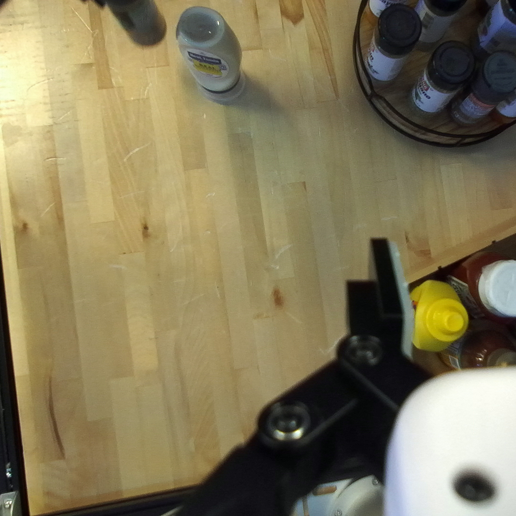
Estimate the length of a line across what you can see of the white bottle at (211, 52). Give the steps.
Real size ≈ 5.8 cm
Edge pixels: (188, 65), (237, 40)
Size in the image = √((237 − 188)² + (65 − 40)²) = 55 px
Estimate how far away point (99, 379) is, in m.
0.572
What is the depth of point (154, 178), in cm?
59.1
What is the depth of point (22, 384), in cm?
56.5
